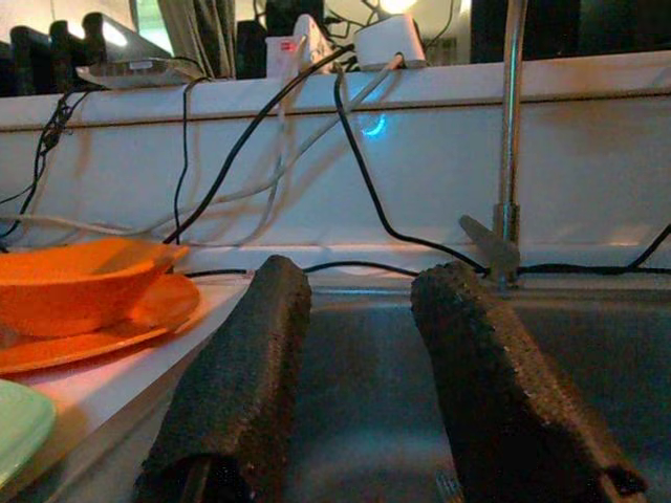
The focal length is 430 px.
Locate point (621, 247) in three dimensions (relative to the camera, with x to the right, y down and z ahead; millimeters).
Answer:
(324, 2, 465)

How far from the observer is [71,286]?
301 mm

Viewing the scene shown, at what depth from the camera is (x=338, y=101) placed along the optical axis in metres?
0.41

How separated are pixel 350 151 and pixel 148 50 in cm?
39.3

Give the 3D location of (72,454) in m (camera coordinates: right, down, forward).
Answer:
(-0.122, 0.097, 0.194)

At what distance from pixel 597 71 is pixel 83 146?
608 mm

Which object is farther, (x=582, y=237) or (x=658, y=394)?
(x=582, y=237)

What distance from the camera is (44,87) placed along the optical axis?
23.71 inches

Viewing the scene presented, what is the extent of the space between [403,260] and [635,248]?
0.26 meters

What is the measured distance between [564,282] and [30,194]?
0.68m

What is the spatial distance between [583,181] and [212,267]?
1.472ft

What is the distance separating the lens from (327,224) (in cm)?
51.9

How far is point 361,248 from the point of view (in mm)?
511

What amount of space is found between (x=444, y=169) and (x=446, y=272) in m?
0.41

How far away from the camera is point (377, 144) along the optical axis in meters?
0.48

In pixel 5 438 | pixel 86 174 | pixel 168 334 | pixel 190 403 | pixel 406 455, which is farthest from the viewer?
pixel 86 174

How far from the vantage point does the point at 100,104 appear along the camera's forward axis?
517 mm

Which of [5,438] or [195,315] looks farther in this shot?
[195,315]

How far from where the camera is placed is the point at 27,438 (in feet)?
0.59

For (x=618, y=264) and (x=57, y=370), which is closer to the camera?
(x=57, y=370)

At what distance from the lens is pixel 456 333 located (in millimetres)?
79

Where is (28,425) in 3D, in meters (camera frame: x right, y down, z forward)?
(-0.140, 0.083, 0.192)

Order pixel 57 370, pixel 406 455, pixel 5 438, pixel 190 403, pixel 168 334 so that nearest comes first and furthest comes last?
1. pixel 190 403
2. pixel 5 438
3. pixel 57 370
4. pixel 168 334
5. pixel 406 455
